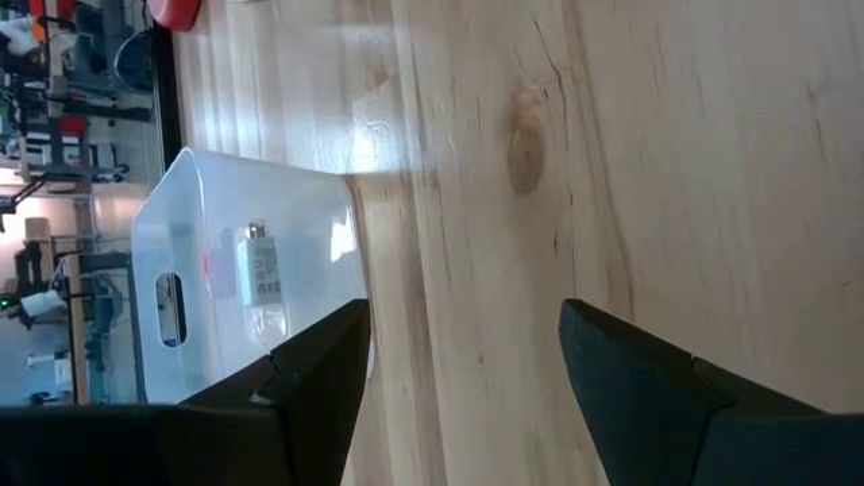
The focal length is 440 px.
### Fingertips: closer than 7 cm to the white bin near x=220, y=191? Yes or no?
No.

